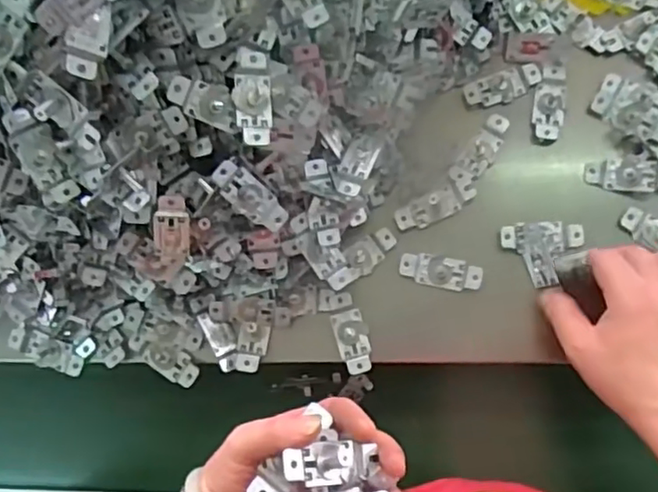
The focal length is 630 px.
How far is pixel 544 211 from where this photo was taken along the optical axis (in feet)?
1.658

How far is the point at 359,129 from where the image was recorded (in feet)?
1.630

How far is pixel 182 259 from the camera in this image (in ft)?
1.565

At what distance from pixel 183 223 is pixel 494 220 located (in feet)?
0.806

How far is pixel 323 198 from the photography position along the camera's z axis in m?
0.467

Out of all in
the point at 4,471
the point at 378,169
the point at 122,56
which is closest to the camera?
the point at 122,56

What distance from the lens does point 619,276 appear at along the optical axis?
0.434m

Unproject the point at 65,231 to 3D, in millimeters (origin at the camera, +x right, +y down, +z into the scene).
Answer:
(-195, -11, 462)

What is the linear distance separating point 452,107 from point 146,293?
0.294 m

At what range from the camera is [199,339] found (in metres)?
0.522

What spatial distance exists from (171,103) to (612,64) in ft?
1.170

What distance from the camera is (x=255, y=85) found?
1.432 ft

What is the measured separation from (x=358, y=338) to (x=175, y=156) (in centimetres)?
20.1

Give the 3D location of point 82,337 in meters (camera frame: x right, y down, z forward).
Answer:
(-0.210, 0.078, 0.532)

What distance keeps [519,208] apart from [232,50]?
256mm

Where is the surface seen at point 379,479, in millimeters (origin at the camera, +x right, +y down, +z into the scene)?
(30, 140, 376)

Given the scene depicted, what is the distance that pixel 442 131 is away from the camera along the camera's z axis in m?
0.523

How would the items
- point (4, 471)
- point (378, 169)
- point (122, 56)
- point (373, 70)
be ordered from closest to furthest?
point (122, 56) < point (373, 70) < point (378, 169) < point (4, 471)

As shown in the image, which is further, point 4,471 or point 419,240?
point 4,471

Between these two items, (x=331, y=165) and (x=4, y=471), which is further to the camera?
(x=4, y=471)

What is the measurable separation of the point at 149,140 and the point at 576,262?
1.052 ft

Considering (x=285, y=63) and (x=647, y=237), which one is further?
(x=647, y=237)

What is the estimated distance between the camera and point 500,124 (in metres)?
0.510
